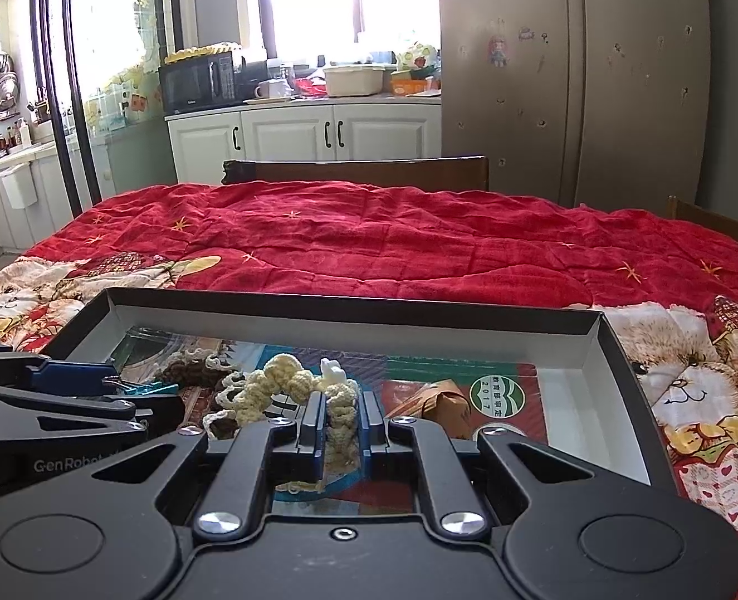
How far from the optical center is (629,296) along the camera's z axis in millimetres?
287

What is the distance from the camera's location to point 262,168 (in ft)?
2.264

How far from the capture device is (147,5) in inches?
61.41

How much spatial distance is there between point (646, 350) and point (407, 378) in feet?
0.550

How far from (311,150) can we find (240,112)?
15.10 inches

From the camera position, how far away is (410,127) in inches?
61.33

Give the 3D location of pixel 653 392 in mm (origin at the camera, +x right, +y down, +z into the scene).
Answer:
(173, 55, 203)

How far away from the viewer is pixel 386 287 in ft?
1.008

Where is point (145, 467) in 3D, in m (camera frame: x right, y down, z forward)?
(-0.044, 0.034, 0.070)

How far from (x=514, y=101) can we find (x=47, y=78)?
1.793 metres

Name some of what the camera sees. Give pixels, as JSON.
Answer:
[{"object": "cream knitted ring", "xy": [301, 391]}]

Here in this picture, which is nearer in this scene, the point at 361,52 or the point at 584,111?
the point at 584,111

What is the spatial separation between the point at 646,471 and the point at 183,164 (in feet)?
7.190

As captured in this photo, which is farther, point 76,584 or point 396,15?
point 396,15

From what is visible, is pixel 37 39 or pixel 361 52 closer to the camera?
pixel 361 52

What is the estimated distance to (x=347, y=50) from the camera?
1.780 meters

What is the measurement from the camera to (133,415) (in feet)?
0.468

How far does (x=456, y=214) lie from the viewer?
1.415 feet
